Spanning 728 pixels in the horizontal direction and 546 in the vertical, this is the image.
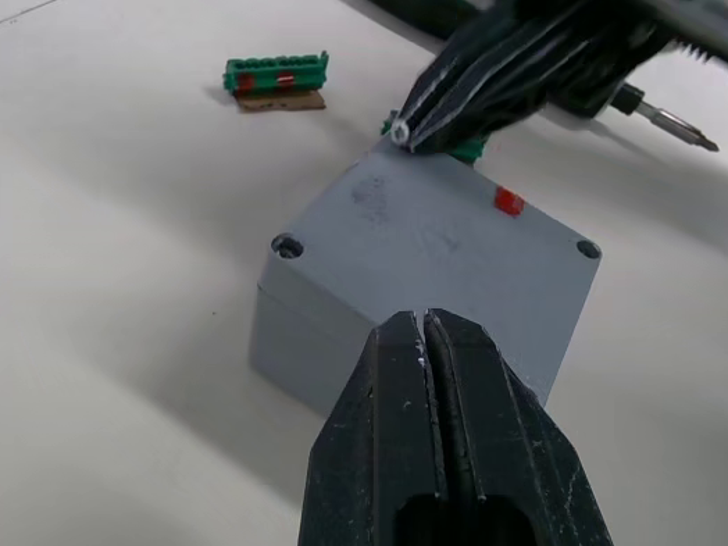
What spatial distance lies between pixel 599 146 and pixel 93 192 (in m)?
0.267

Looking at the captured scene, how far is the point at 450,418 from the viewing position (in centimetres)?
6.5

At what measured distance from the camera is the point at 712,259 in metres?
0.277

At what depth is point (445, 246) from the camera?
0.146 metres

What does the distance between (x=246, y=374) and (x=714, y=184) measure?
0.306m

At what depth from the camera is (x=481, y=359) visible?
2.85 inches

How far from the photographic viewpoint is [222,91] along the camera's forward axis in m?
0.259

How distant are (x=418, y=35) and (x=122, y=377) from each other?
27.2cm

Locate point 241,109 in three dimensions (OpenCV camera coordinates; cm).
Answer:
(-5.7, -7.6, 25.5)

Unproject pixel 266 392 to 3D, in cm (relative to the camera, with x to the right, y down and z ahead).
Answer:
(-3.0, 3.7, 16.8)

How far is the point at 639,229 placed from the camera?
10.84 inches

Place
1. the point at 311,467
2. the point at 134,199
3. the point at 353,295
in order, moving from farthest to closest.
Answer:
1. the point at 134,199
2. the point at 353,295
3. the point at 311,467

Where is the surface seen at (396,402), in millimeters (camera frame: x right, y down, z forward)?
(4, 16, 66)

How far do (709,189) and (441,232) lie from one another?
25.4 centimetres

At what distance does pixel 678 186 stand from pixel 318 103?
0.211m

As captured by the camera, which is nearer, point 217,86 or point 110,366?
point 110,366

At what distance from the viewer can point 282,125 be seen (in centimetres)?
25.4

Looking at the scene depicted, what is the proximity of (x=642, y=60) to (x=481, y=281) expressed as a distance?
0.097 m

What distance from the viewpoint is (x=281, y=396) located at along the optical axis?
16.9 centimetres

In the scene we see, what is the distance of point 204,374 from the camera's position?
16.7cm

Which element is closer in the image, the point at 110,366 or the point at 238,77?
the point at 110,366

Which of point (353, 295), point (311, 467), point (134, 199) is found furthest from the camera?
point (134, 199)
